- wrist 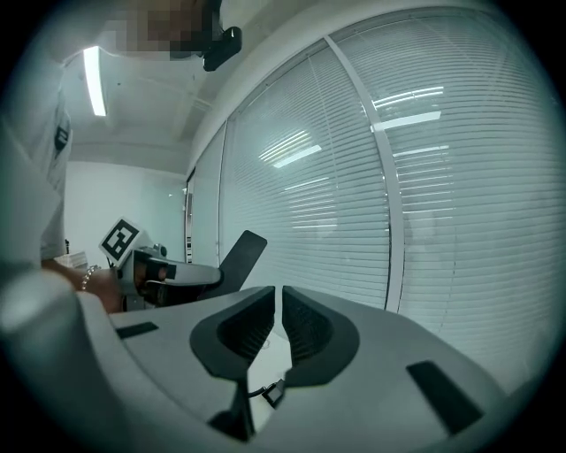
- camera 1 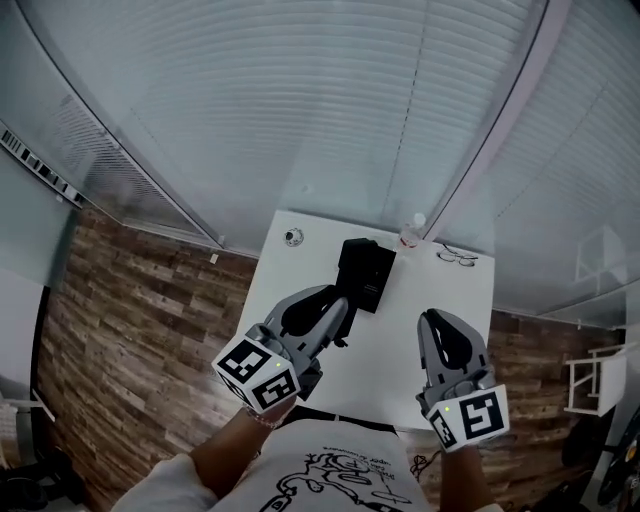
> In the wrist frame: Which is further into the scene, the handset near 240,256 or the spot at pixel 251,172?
The spot at pixel 251,172
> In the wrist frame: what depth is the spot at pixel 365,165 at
Around 0.363 m
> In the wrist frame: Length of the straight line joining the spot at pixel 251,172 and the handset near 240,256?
Around 0.653 m
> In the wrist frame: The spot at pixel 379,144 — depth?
Around 0.297 m
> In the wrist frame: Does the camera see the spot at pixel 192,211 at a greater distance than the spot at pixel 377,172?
Yes
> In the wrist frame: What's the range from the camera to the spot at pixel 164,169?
Around 2.068 m
